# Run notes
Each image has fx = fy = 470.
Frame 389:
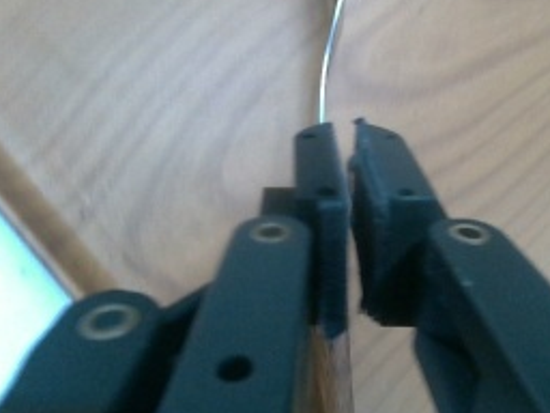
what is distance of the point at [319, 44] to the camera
146 millimeters
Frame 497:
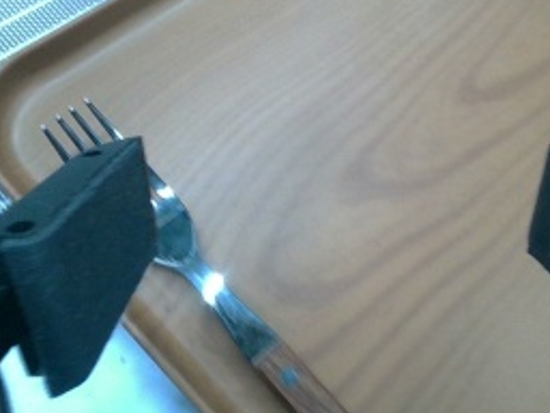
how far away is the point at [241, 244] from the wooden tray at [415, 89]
102 millimeters
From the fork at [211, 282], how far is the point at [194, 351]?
23 millimeters
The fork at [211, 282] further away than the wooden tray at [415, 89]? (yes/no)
no
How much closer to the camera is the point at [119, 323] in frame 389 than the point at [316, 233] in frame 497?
109 millimeters
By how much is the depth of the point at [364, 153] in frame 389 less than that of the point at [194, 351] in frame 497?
59 millimeters
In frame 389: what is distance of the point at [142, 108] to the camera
136 millimeters
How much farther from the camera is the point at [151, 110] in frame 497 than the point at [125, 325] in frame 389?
118 millimeters
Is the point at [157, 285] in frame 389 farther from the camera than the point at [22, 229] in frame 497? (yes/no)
yes
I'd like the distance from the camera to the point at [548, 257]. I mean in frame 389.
152 millimeters
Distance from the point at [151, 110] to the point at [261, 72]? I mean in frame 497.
47 millimeters
